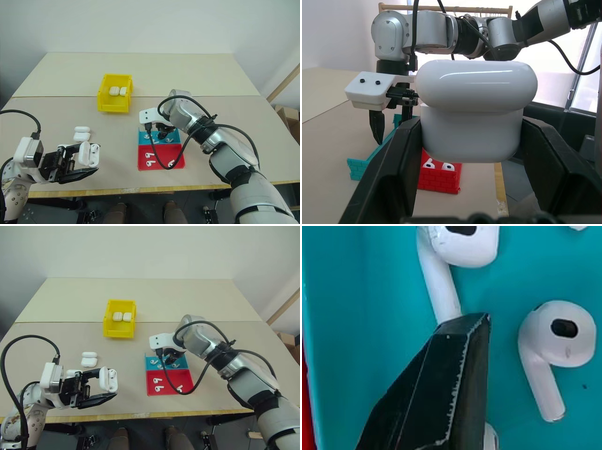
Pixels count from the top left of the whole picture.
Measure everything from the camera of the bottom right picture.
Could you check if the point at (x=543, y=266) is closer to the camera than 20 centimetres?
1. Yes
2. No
1
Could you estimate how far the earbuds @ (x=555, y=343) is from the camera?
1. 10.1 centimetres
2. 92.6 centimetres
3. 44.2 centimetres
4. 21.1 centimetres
1
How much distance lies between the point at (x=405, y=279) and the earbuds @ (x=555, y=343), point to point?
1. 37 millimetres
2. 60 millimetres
1
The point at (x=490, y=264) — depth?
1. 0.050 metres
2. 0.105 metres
2
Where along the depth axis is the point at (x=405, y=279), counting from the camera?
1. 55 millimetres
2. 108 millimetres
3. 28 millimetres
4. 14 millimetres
2
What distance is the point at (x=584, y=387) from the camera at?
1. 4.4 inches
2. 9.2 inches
1
